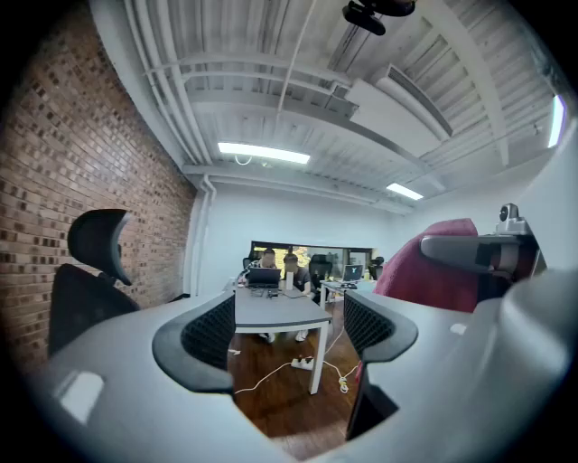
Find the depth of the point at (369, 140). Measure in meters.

1.453

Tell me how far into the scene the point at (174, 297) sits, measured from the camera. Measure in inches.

71.4

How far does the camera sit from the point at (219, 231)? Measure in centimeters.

259.2

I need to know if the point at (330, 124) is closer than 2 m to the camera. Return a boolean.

true

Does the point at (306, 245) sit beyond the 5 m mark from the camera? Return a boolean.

false

